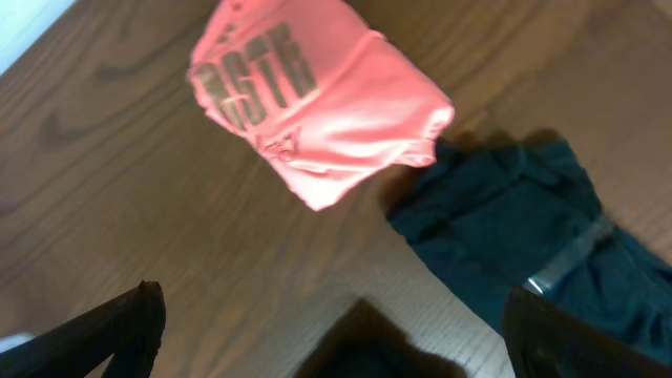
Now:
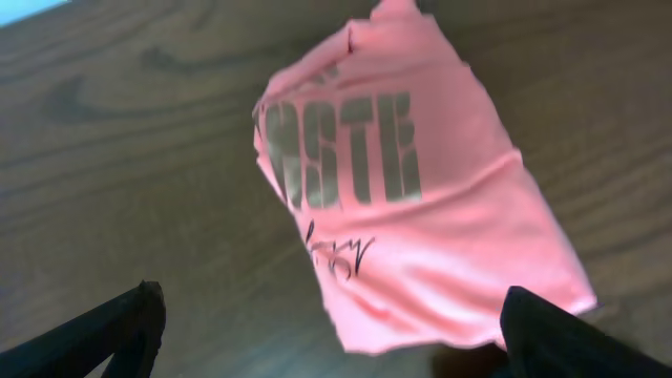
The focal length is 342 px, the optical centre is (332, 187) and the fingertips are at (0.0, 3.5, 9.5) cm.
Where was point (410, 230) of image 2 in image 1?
[320, 112]
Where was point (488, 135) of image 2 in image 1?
[349, 28]
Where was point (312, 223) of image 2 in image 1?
[257, 135]
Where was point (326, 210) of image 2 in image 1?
[263, 122]
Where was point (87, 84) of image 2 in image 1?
[62, 115]
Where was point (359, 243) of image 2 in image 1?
[291, 134]
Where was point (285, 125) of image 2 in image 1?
[213, 79]
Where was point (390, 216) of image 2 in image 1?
[304, 109]
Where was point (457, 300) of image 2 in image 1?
[365, 143]
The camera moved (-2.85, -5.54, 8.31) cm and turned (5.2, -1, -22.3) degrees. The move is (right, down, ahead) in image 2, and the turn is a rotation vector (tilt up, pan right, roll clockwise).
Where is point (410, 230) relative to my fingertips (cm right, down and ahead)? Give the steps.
Same point in image 1: (320, 112)
Lens distortion: small
Without the rotation = (320, 112) rotated by (-5.2, 1, 22.3) degrees = (349, 145)
Shift in y = 145 − 230 = -85 px
Pixels from centre = 145 − 187 = -42 px
Depth = (focal length × move down − pixels from centre × move ahead) ÷ shift = (342 × (-5.54) − (-42) × 8.31) ÷ (-85) = (-1894.68 − (-349.02)) ÷ (-85) = -1545.66 ÷ (-85) = 18.2 cm
Right of the camera = (x − centre x) × depth ÷ focal length = (410 − 332) × 18.2 ÷ 342 = 4.2 cm
Down from the camera = (y − centre y) × depth ÷ focal length = (230 − 187) × 18.2 ÷ 342 = 2.3 cm
Offset = (right, down, depth) − fingertips = (4.2, 2.3, 18.2) − (0.0, 3.5, 9.5) = (4.2, -1.2, 8.7) cm
Would the fingertips close on that exact spot? no
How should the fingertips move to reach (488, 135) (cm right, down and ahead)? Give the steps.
Same point in image 1: (349, 28)
Lens distortion: small
Without the rotation = (349, 28) rotated by (-5.2, 1, 22.3) degrees = (405, 82)
Shift in x = 405 − 488 = -83 px
Pixels from centre = 405 − 332 = 73 px
Depth = (focal length × move right − pixels from centre × move ahead) ÷ shift = (342 × (-2.85) − 73 × 8.31) ÷ (-83) = (-974.7 − 606.63) ÷ (-83) = -1581.33 ÷ (-83) = 19.1 cm
Right of the camera = (x − centre x) × depth ÷ focal length = (488 − 332) × 19.1 ÷ 342 = 8.7 cm
Down from the camera = (y − centre y) × depth ÷ focal length = (135 − 187) × 19.1 ÷ 342 = -2.9 cm
Offset = (right, down, depth) − fingertips = (8.7, -2.9, 19.1) − (0.0, 3.5, 9.5) = (8.7, -6.4, 9.6) cm
Would the fingertips close on that exact spot? no
